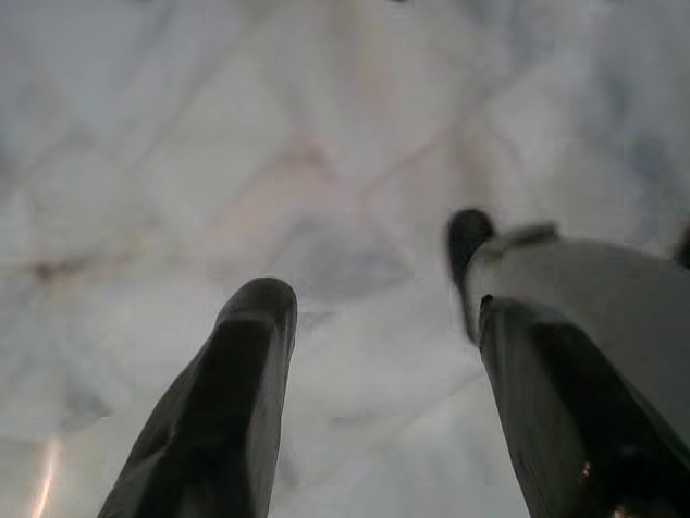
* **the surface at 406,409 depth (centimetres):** 67
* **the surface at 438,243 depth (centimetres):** 62
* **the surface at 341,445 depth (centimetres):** 69
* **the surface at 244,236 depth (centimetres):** 67
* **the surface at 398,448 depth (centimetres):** 68
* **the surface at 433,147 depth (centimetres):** 61
